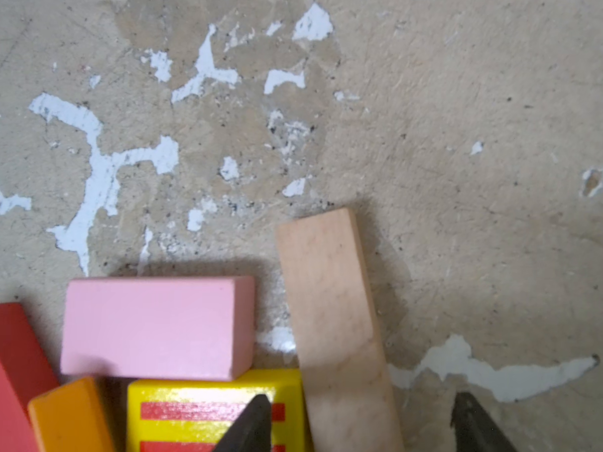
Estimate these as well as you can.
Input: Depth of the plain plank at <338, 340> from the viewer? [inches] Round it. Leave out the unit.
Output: 4
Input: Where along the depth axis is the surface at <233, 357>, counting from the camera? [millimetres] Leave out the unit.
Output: 113
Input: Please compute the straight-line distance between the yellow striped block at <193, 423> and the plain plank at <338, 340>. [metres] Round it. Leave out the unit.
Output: 0.05
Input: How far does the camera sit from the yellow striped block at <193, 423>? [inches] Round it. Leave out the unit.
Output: 4
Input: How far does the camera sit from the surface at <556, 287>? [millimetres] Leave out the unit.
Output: 95
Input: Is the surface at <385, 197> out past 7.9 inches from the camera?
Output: No.
